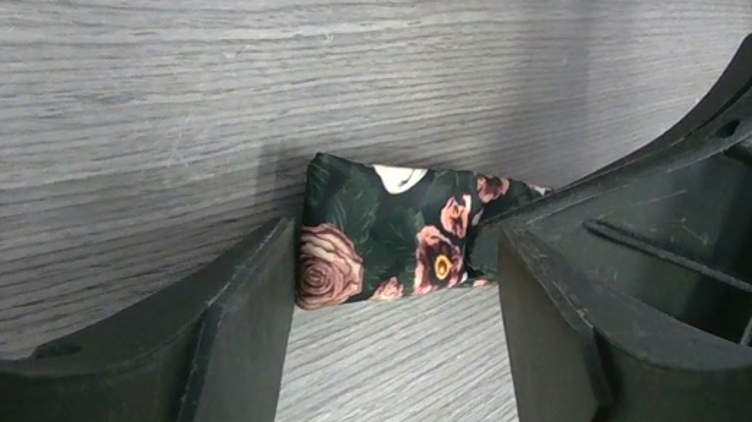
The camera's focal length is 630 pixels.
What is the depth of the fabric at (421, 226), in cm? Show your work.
Physical size ≈ 3.3 cm
Opposite edges: (413, 294), (428, 170)
Apparent size = √((428 − 413)² + (294 − 170)²) = 125 px
Distance from the camera = focal length × physical size ÷ apparent size = 630 × 3.3 ÷ 125 = 16.6 cm
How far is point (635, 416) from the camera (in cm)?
6.3
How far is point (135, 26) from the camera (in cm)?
12.4
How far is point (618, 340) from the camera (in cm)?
7.4
